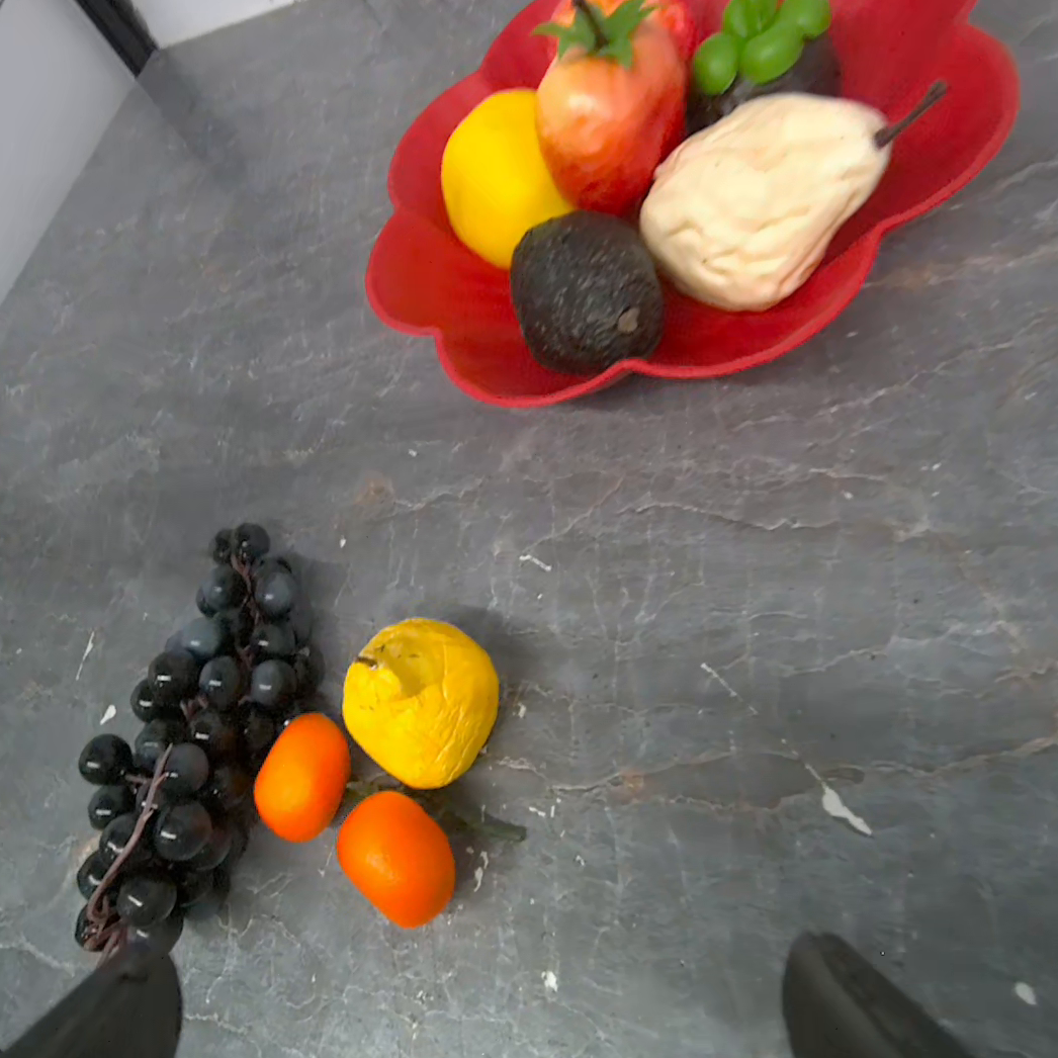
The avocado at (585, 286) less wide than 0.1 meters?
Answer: yes
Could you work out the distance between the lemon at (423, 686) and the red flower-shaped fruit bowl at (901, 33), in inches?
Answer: Best guess: 11.8 inches.
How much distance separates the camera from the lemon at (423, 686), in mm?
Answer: The camera is 224 millimeters from the lemon at (423, 686).
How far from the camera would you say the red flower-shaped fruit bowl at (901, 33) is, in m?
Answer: Approximately 0.266 meters.
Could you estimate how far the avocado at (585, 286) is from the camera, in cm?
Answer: I'd estimate 24.6 centimeters.
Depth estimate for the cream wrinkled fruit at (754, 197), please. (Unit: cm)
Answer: 22.7 centimeters, roughly.
